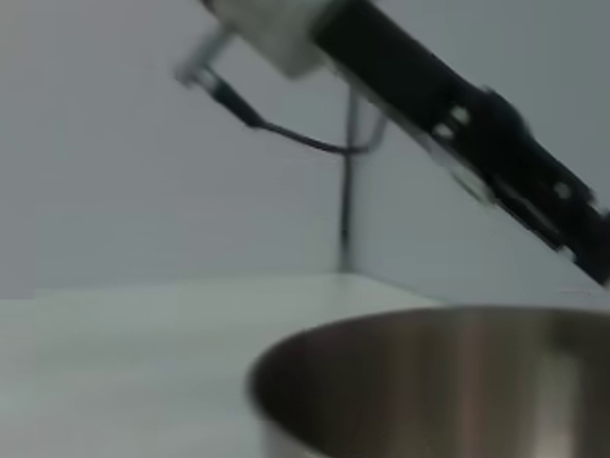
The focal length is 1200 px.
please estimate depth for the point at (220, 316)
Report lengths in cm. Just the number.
87.5
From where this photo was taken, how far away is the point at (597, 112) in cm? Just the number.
78.5
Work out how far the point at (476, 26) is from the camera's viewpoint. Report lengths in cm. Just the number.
89.4
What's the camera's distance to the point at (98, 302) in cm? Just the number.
90.7
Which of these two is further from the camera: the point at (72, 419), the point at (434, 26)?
point at (434, 26)
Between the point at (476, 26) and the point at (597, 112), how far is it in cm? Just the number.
14.6
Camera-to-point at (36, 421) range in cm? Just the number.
62.6
